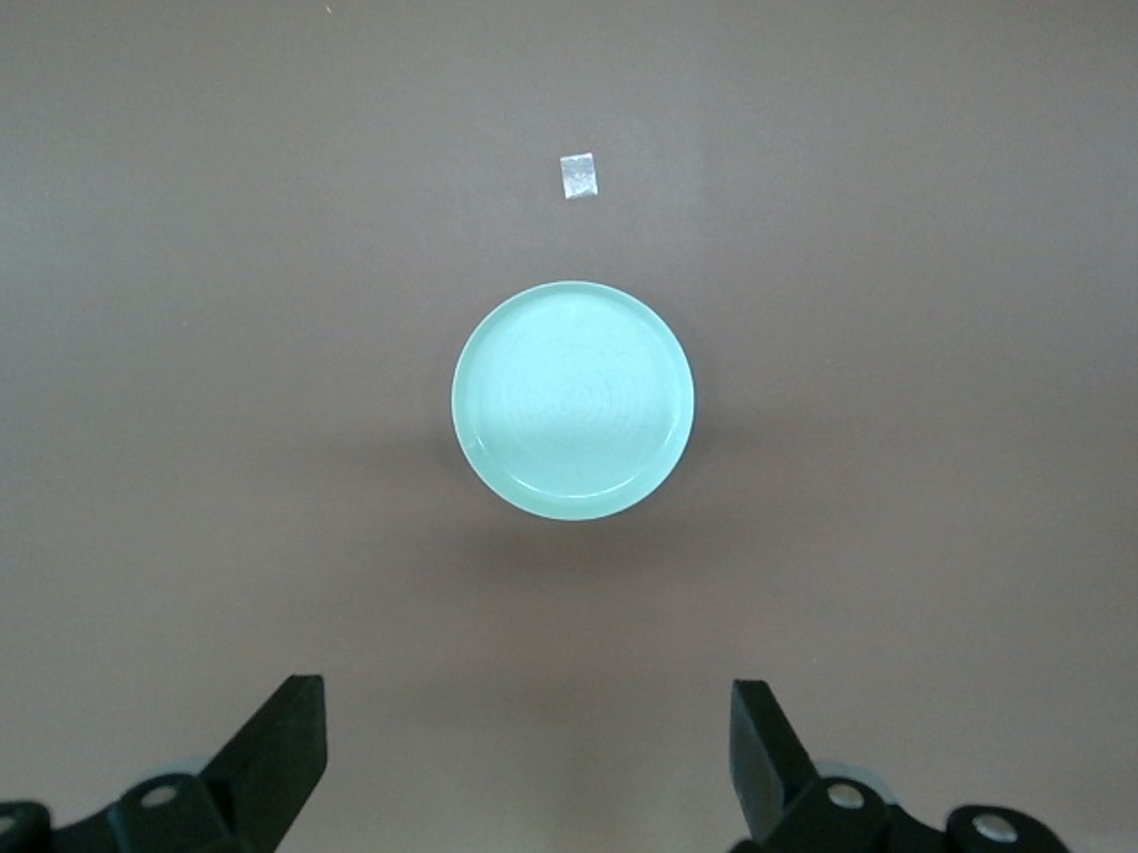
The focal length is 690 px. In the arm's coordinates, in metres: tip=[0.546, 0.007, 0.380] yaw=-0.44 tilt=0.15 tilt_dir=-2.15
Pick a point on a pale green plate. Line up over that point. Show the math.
Pale green plate: at (575, 391)
Going straight down, the gripper lands at: (571, 399)
Offset right in the picture ~ 0.004 m
Offset up in the picture ~ 0.006 m
Picture right, in the arm's axes = (cos(yaw), sin(yaw)) = (cos(-0.44), sin(-0.44)) = (0.905, -0.426)
Picture up, in the arm's axes = (-sin(yaw), cos(yaw)) = (0.426, 0.905)
Move = offset right * picture right + offset up * picture up = 0.004 * (0.905, -0.426) + 0.006 * (0.426, 0.905) = (0.006, 0.004) m
New position = tip + move = (0.546, 0.007) + (0.006, 0.004) = (0.552, 0.011) m
Length of the move = sqrt(0.006**2 + 0.004**2) = 0.007 m
Lined up already (within 0.02 m)? 0.007 < 0.02, so yes
